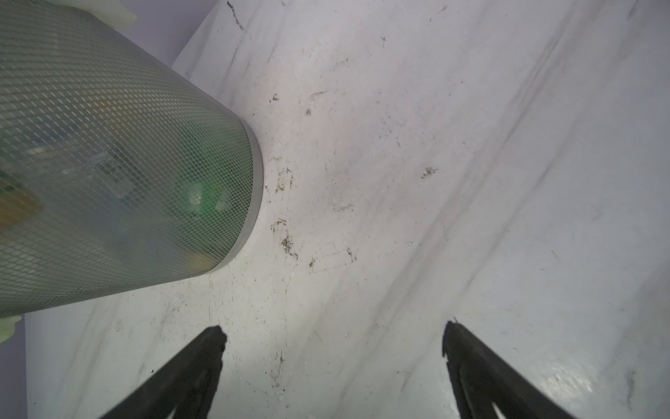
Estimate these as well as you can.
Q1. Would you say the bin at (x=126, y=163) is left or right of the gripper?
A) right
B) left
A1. B

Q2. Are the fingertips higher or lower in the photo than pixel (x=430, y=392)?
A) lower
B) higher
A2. B

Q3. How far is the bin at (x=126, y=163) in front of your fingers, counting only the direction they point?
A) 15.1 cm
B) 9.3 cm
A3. B

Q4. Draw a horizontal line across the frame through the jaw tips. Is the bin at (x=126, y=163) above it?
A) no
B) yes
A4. B

